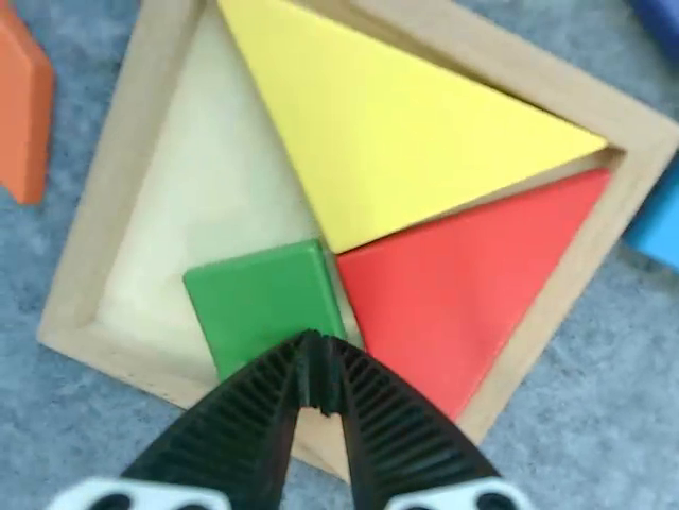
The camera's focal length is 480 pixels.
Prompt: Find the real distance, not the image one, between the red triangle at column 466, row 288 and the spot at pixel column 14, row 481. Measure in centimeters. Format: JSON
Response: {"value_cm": 15.4}

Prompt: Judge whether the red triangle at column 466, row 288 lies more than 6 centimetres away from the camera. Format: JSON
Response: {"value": true}

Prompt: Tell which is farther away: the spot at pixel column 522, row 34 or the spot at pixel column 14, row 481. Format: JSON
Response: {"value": "spot at pixel column 14, row 481"}

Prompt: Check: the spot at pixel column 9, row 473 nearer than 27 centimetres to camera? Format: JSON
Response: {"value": true}

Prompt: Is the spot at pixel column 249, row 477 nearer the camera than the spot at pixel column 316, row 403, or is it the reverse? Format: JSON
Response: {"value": "spot at pixel column 249, row 477"}

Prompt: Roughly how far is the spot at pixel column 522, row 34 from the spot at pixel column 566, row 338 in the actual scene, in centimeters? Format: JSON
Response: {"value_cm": 7.8}

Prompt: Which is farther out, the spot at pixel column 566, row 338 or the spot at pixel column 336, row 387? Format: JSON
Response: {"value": "spot at pixel column 566, row 338"}

